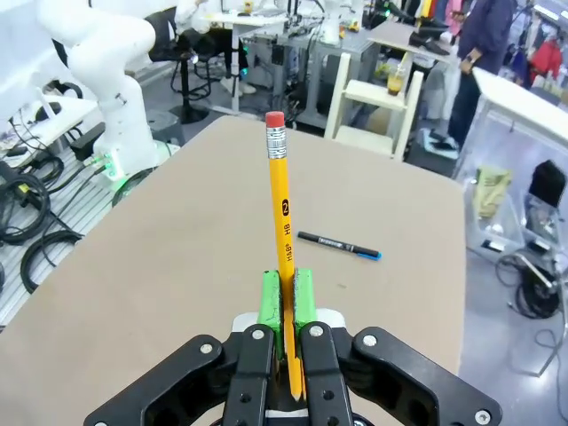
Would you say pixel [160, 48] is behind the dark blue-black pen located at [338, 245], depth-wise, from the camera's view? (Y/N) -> Y.
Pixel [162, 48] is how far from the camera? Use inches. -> 78.3 in.
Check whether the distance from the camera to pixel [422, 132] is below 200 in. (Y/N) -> Y.
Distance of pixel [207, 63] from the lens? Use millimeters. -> 2799 mm.
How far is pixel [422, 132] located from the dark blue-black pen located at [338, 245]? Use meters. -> 1.528 m.
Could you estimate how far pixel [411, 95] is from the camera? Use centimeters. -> 140.5 cm.
